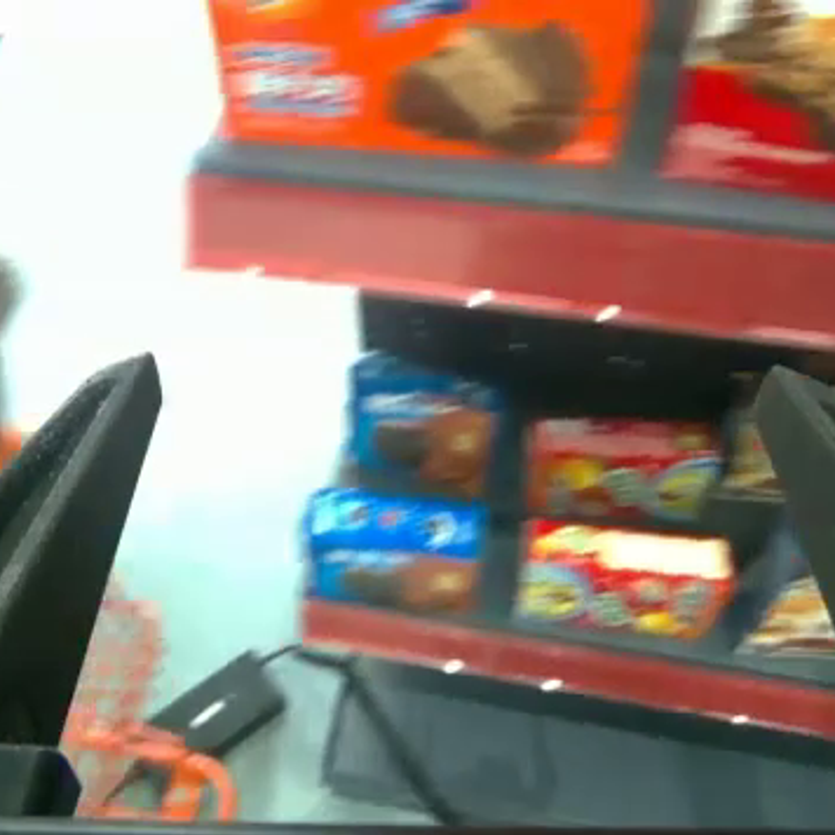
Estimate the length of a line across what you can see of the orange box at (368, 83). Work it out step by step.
Actual size ≈ 17.0 cm
Endpoints: (223, 83), (634, 83)
Size in the image = 634 - 223 = 411 px
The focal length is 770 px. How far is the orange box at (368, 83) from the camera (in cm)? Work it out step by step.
Depth = focal length · actual size / size in the image = 770 · 17.0 / 411 = 31.8 cm
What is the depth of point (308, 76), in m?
0.320
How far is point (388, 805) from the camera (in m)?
0.898
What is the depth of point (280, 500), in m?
1.323
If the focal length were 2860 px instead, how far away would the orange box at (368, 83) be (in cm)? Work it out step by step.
Depth = focal length · actual size / size in the image = 2860 · 17.0 / 411 = 118.3 cm
